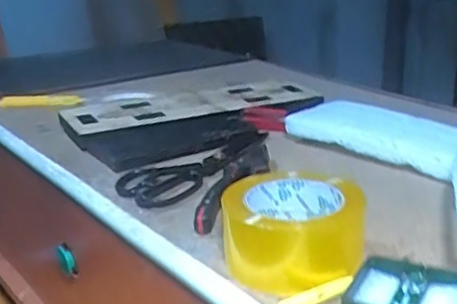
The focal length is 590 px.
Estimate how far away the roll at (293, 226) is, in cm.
46.4
